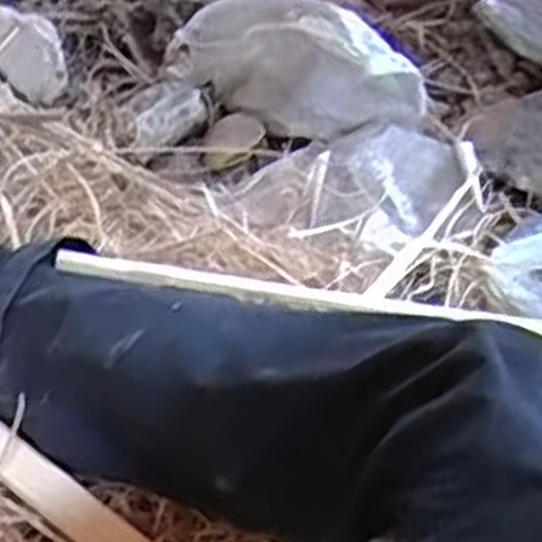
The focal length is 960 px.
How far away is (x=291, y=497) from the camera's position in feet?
1.82

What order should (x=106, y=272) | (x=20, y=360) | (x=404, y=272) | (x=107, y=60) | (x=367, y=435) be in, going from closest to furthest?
(x=367, y=435), (x=20, y=360), (x=106, y=272), (x=404, y=272), (x=107, y=60)

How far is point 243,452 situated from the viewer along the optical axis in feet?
1.83

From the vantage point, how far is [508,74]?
106.4 centimetres

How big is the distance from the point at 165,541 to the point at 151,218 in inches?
11.66

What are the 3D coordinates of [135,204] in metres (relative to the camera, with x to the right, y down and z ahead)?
(-0.116, -0.056, 0.813)

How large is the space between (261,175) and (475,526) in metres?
0.45

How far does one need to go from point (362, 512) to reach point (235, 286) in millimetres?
209

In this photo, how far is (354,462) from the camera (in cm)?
53.8

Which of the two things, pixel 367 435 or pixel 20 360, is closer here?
pixel 367 435

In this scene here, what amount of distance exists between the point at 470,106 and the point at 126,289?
1.755 ft

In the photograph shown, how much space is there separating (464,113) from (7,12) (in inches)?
18.74

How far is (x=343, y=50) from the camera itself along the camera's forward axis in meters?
0.89

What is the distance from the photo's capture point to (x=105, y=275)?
2.148ft

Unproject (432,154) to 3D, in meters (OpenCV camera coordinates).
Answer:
(0.144, -0.104, 0.890)

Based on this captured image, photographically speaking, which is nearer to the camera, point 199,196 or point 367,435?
point 367,435

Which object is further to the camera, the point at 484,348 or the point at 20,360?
the point at 20,360

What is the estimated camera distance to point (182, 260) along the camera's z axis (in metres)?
0.76

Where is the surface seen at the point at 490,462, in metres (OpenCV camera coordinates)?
(0.116, 0.102, 0.513)

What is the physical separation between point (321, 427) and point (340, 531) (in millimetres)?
65

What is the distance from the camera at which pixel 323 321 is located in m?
0.64

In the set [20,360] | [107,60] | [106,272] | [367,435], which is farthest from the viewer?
[107,60]

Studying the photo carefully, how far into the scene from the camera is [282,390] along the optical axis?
0.56m
